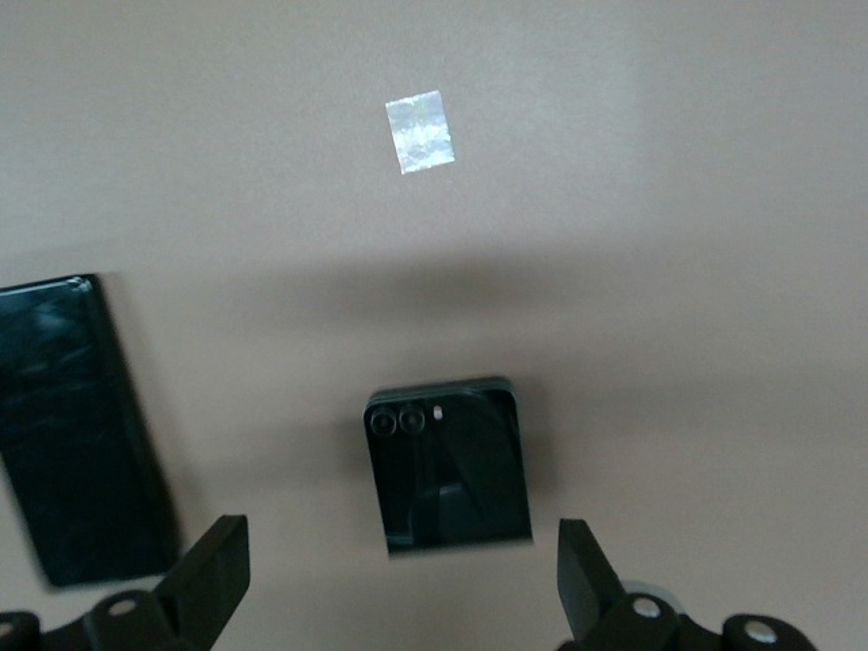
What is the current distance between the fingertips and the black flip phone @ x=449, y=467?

The black flip phone @ x=449, y=467 is 7.6 cm away.

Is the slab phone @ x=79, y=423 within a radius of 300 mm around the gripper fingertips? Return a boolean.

true

